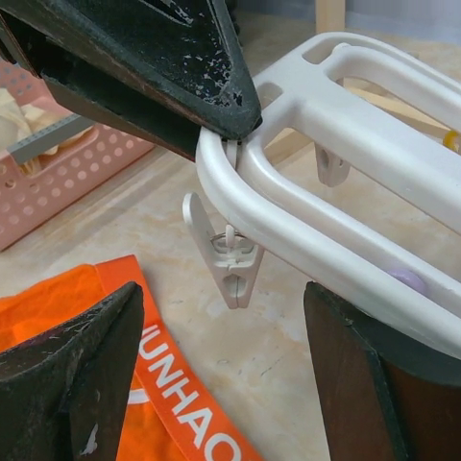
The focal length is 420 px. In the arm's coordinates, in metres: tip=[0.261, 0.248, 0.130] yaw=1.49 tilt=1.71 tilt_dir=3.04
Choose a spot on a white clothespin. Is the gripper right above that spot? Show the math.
White clothespin: at (238, 261)
Spot straight below the gripper: (226, 290)
Offset right in the picture ≈ 0.005 m
Offset up in the picture ≈ 0.012 m
Picture right, in the arm's axes = (cos(yaw), sin(yaw)) = (cos(1.49), sin(1.49)) = (0.081, 0.997)
Picture up, in the arm's axes = (-sin(yaw), cos(yaw)) = (-0.997, 0.081)
Move = offset right × picture right + offset up × picture up = 0.005 × (0.081, 0.997) + 0.012 × (-0.997, 0.081) = (-0.012, 0.006) m
Goal = tip + move = (0.261, 0.248) + (-0.012, 0.006) = (0.249, 0.254) m
Length of the move = √((-0.012)² + 0.006²) = 0.013 m
Lined up (within 0.02 m)? 0.013 < 0.02, so yes
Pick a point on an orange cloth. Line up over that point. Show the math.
Orange cloth: at (179, 427)
Spot straight below the gripper: (226, 290)
Offset right in the picture ≈ -0.044 m
Offset up in the picture ≈ 0.000 m
Picture right, in the arm's axes = (cos(yaw), sin(yaw)) = (cos(1.49), sin(1.49)) = (0.081, 0.997)
Picture up, in the arm's axes = (-sin(yaw), cos(yaw)) = (-0.997, 0.081)
Move = offset right × picture right + offset up × picture up = -0.044 × (0.081, 0.997) + 0.000 × (-0.997, 0.081) = (-0.004, -0.044) m
Goal = tip + move = (0.261, 0.248) + (-0.004, -0.044) = (0.257, 0.204) m
Length of the move = √((-0.004)² + (-0.044)²) = 0.044 m
Already lined up (within 0.02 m)? 0.044 ≥ 0.02, so no
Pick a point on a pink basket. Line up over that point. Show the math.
Pink basket: at (4, 201)
Spot straight below the gripper: (226, 290)
Offset right in the picture ≈ -0.206 m
Offset up in the picture ≈ 0.184 m
Picture right, in the arm's axes = (cos(yaw), sin(yaw)) = (cos(1.49), sin(1.49)) = (0.081, 0.997)
Picture up, in the arm's axes = (-sin(yaw), cos(yaw)) = (-0.997, 0.081)
Move = offset right × picture right + offset up × picture up = -0.206 × (0.081, 0.997) + 0.184 × (-0.997, 0.081) = (-0.200, -0.190) m
Goal = tip + move = (0.261, 0.248) + (-0.200, -0.190) = (0.061, 0.058) m
Length of the move = √((-0.200)² + (-0.190)²) = 0.276 m
Already lined up (within 0.02 m)? 0.276 ≥ 0.02, so no
